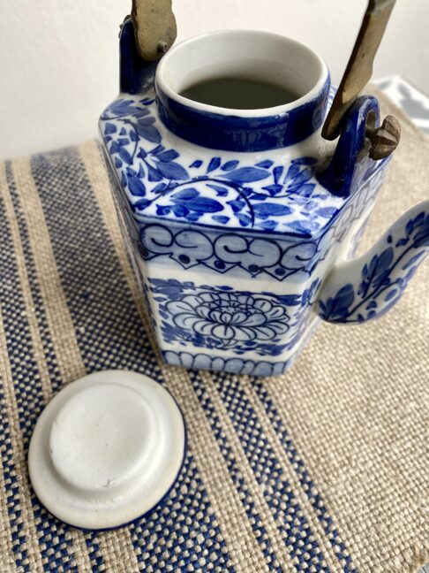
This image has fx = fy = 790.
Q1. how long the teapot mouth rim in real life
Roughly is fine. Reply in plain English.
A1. Approximately 62 mm.

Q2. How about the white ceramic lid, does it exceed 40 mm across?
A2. yes

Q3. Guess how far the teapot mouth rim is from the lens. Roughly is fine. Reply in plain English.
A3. Roughly 300 mm.

